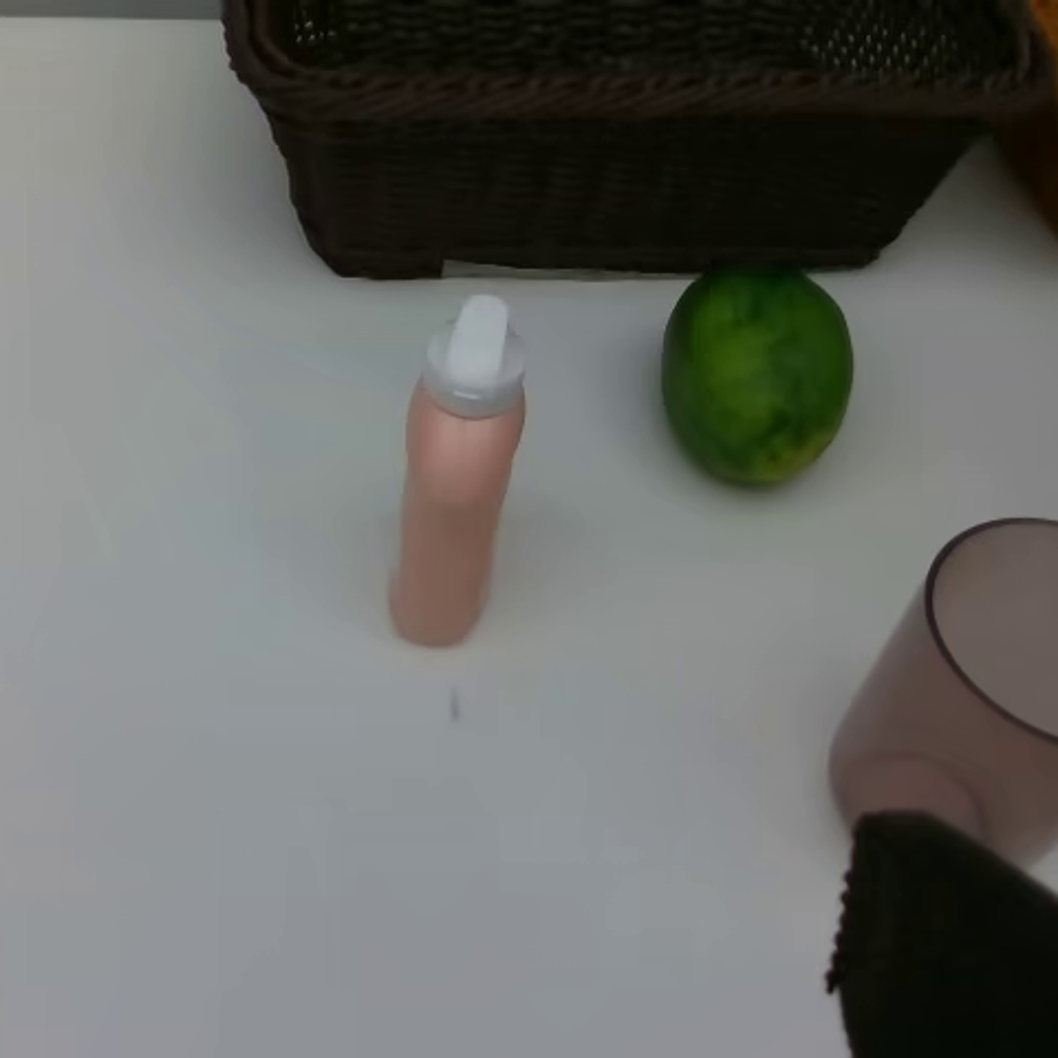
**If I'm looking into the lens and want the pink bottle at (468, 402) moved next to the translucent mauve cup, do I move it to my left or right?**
left

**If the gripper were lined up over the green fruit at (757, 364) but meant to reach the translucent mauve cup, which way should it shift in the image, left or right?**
right

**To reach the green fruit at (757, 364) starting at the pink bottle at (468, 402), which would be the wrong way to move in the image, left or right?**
left

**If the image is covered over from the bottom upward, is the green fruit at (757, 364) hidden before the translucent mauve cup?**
no

